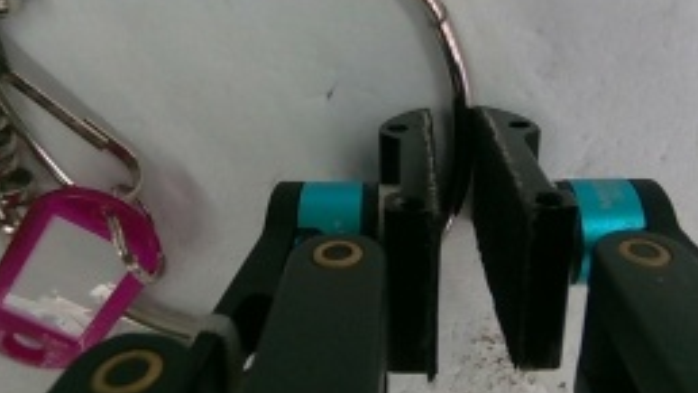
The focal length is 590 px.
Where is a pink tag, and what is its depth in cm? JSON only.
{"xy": [28, 334], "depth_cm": 10.5}
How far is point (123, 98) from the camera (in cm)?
9.9
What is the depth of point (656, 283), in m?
0.062
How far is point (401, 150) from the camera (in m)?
0.081
